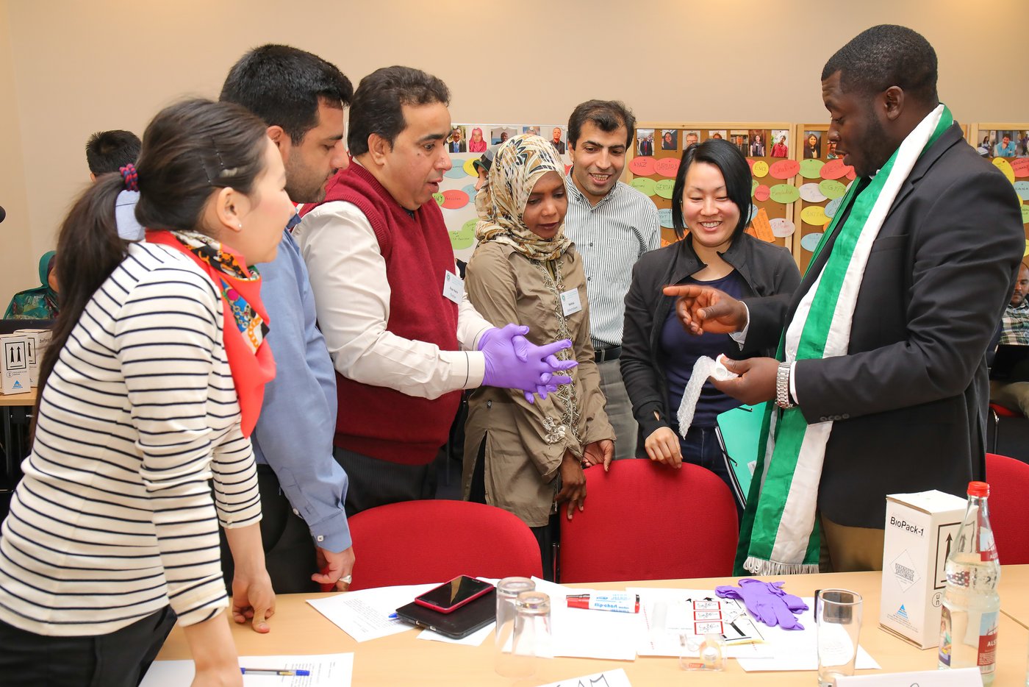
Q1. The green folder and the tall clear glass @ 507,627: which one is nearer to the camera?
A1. The tall clear glass

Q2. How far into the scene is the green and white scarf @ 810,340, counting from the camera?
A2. 1.88 m

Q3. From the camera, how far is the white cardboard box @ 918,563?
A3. 1.52 m

